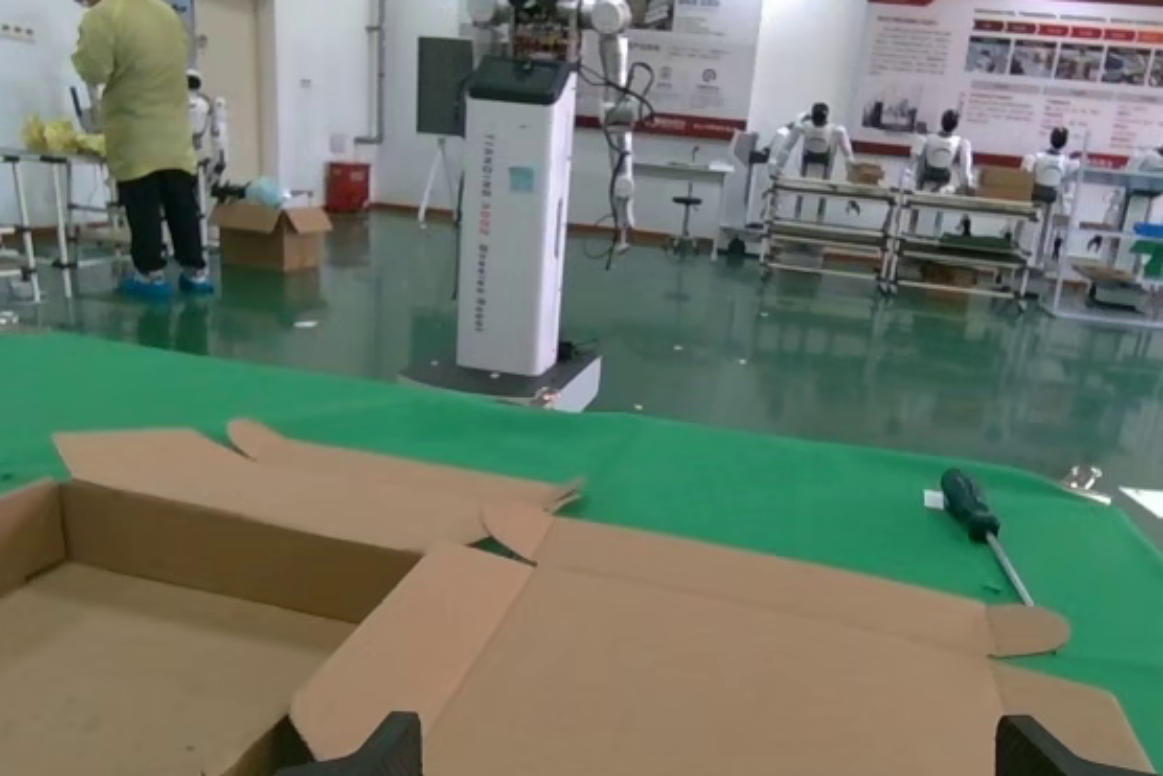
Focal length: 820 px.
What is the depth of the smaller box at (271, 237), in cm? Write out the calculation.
True size ~ 64.2 cm
Edge pixels: (221, 235), (323, 241)
Size in the image = sqrt((323 - 221)**2 + (241 - 235)**2) = 102 px
Depth = focal length * true size / size in the image = 820 * 64.2 / 102 = 516.1 cm
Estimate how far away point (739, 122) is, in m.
6.650
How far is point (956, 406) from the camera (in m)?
3.685
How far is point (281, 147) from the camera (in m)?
6.407
